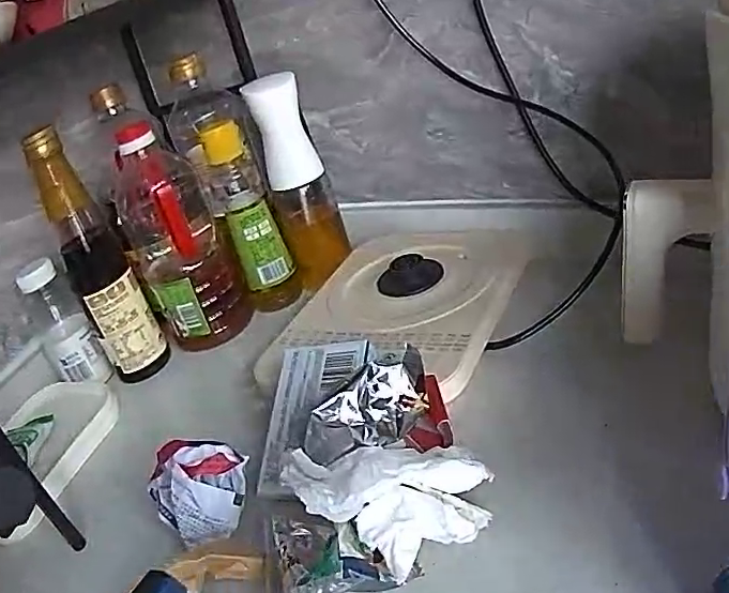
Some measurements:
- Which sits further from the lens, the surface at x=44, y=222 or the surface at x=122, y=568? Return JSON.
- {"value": "surface at x=44, y=222"}
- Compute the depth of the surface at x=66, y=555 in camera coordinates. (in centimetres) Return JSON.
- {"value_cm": 42.4}
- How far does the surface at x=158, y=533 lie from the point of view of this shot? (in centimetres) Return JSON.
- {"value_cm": 41.8}
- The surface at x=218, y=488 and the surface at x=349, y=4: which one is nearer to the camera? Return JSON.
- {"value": "surface at x=218, y=488"}
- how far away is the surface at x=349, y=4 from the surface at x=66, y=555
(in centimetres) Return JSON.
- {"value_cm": 50.4}
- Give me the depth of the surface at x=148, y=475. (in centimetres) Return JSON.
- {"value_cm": 47.7}
